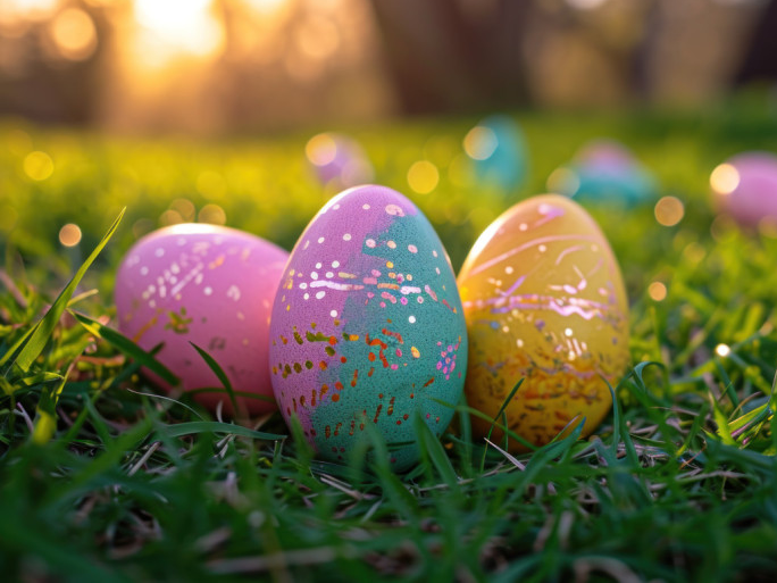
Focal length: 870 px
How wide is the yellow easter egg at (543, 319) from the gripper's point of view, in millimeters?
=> 37 millimeters.
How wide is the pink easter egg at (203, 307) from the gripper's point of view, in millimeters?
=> 41 millimeters.
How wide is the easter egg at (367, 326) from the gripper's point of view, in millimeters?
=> 40 millimeters.
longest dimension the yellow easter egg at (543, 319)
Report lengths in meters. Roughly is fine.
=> 0.06 meters.
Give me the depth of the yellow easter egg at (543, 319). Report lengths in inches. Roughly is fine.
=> 8 inches.
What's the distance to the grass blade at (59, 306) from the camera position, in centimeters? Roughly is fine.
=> 18 centimeters.
